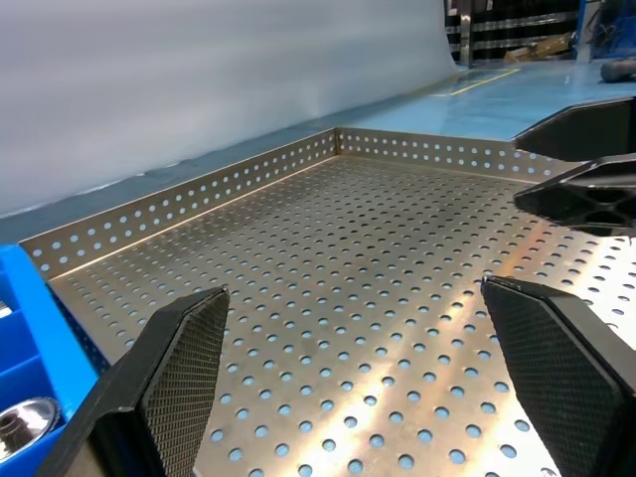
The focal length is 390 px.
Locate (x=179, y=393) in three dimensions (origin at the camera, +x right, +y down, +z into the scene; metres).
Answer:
(-0.025, 0.028, 0.071)

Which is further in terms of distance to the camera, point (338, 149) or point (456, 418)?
point (338, 149)

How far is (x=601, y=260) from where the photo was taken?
0.907ft

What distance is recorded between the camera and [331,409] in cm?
19.9

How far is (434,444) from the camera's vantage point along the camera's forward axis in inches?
6.87

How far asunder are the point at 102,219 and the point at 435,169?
1.223 feet

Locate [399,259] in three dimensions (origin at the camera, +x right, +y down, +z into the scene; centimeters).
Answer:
(6.6, 1.5, 31.4)

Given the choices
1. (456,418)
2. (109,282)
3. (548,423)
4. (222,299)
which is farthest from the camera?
(109,282)

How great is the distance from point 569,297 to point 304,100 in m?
0.757

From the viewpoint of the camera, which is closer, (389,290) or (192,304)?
(192,304)

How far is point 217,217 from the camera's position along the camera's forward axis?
0.432m

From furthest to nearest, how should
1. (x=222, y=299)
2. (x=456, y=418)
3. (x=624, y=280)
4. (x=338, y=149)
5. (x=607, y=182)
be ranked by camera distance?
(x=338, y=149), (x=624, y=280), (x=456, y=418), (x=607, y=182), (x=222, y=299)

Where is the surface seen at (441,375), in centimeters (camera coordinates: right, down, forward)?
(6.7, 7.2, 20.9)

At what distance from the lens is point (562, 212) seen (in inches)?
5.95

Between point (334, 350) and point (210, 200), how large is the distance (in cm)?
27.6

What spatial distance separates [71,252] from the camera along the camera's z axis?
359 mm

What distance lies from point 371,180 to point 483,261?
0.207 metres

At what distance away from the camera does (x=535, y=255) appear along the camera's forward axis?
294 millimetres

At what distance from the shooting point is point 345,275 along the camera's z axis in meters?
0.302

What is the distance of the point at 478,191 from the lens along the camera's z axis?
406 millimetres

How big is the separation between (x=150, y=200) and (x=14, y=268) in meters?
0.181

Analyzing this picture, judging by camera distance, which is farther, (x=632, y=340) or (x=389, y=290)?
(x=389, y=290)

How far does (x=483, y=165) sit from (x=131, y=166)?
0.482 metres
